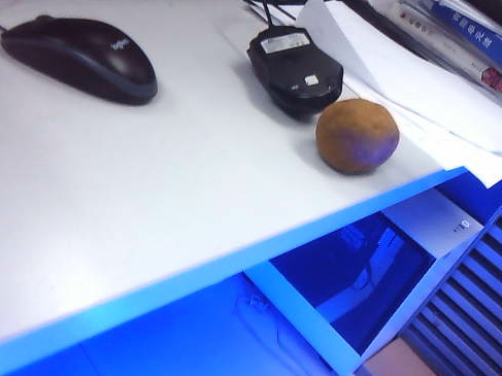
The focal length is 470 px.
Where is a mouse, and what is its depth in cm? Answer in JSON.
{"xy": [86, 54], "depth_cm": 32.2}
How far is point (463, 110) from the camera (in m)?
0.60
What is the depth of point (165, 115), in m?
0.35
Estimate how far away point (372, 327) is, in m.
1.05
